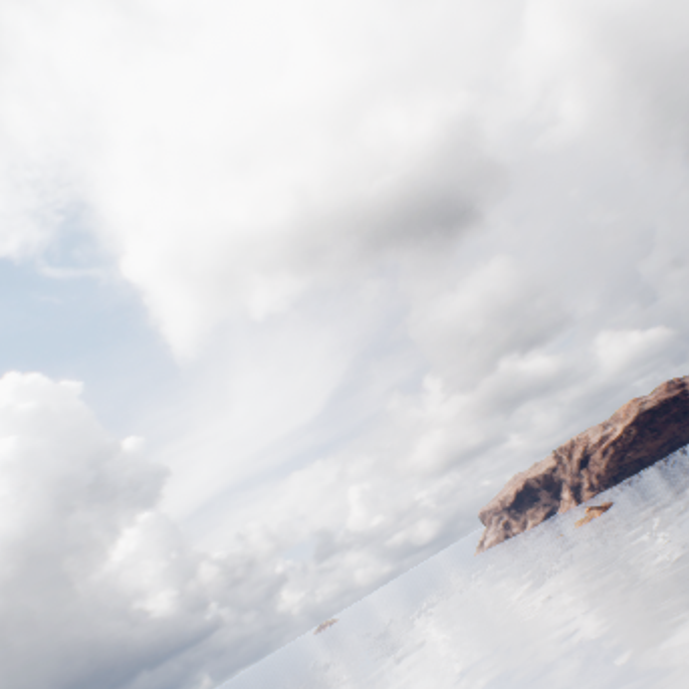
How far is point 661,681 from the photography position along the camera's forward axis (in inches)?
1192

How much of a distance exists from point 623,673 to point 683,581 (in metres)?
14.1

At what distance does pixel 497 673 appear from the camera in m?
49.4

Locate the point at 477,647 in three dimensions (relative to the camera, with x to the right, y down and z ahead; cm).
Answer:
(1415, 3242, 6359)

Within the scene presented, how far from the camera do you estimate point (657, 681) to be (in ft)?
100

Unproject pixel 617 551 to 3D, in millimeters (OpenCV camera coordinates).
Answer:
(31628, 24266, 70112)

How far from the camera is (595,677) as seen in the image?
118ft

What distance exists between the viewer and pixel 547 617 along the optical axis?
58444mm

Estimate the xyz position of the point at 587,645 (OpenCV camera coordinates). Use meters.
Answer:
(17.57, 21.89, 42.93)

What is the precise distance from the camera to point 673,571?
48752 millimetres

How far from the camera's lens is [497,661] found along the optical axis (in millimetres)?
53227

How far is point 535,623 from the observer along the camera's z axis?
58.9 meters

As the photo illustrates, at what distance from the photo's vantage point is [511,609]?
73286 mm
